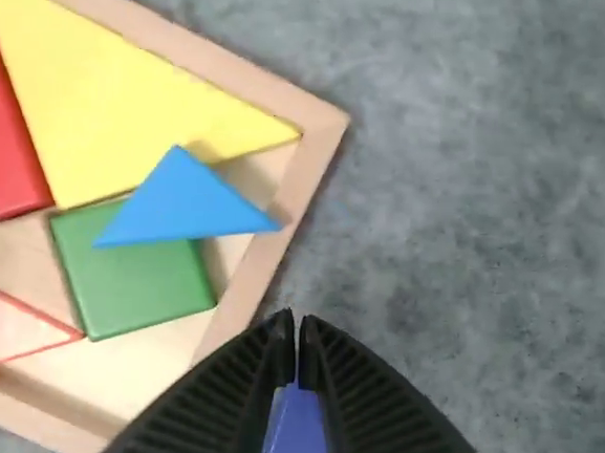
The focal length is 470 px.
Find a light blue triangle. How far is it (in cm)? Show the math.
Location: (182, 203)
Opposite edges: (178, 147), (186, 238)
Size in pixels = sqrt((186 - 178)^2 + (238 - 147)^2) = 91 px
Actual size ≈ 2.4 cm
Depth = focal length * actual size / size in pixels = 470 * 2.4 / 91 = 12.4 cm
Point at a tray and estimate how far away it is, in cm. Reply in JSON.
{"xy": [316, 136], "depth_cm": 13.3}
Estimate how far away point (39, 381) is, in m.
0.136
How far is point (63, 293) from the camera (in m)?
0.128
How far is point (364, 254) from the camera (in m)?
0.143
